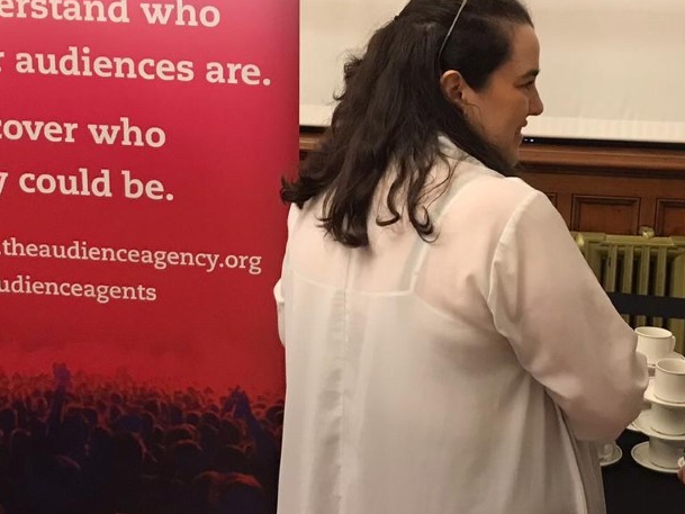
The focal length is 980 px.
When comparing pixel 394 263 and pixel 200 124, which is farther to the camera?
pixel 200 124

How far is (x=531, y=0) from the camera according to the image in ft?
8.71

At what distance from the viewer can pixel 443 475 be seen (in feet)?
3.88

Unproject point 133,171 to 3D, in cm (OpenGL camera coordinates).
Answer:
(-37, 15, -179)

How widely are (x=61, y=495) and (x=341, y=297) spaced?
1.03 metres

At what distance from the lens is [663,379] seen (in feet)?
5.83

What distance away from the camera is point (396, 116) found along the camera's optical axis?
1.16 metres

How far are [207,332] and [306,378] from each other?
62 cm

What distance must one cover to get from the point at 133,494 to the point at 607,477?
2.99 ft

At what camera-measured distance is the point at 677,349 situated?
2703mm

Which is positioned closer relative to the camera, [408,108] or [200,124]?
[408,108]

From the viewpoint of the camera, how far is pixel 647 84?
8.73ft

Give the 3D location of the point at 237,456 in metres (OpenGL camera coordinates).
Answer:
(-0.20, -0.38, -1.92)

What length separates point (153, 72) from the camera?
5.69 feet

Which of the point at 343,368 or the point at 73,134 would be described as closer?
the point at 343,368

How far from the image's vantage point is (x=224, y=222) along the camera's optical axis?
1.79 m

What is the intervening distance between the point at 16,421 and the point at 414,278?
3.68 feet

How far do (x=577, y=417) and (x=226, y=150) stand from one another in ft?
2.79

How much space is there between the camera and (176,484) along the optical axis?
1952 millimetres

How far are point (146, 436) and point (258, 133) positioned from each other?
63cm

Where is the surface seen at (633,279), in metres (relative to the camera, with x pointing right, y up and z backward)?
(0.82, -0.06, -2.69)
